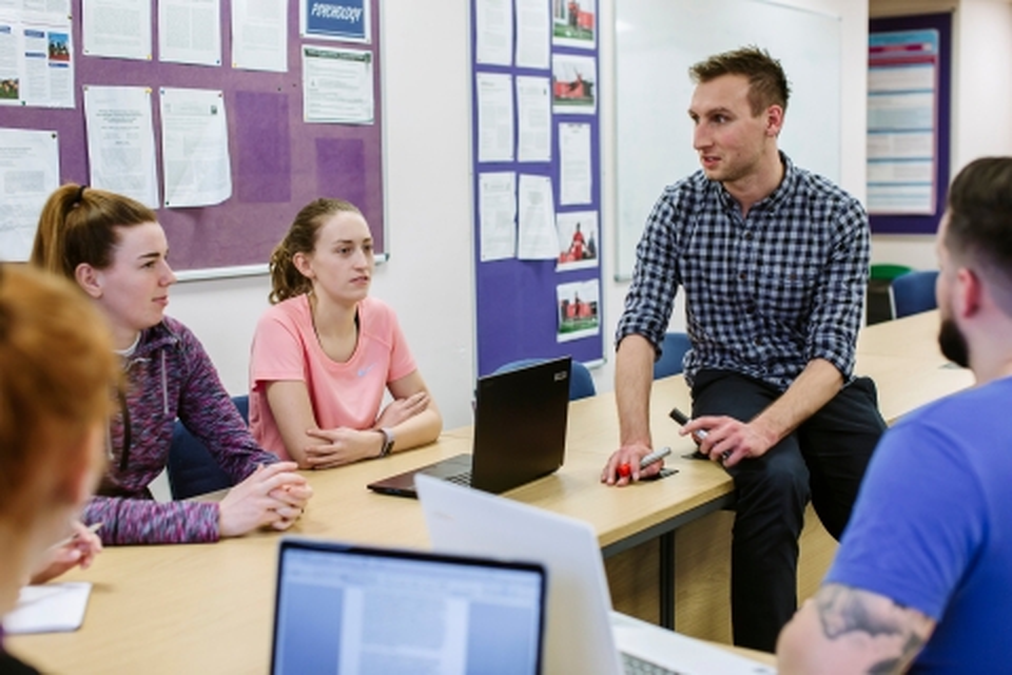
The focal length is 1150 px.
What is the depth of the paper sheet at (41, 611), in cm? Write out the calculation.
Opposite edges: (4, 618), (84, 613)
Actual size ~ 11.6 cm
Size in pixels = sqrt((84 - 4)**2 + (618 - 613)**2) = 80 px
Distance from the camera = focal length * actual size / size in pixels = 1150 * 11.6 / 80 = 166.8 cm
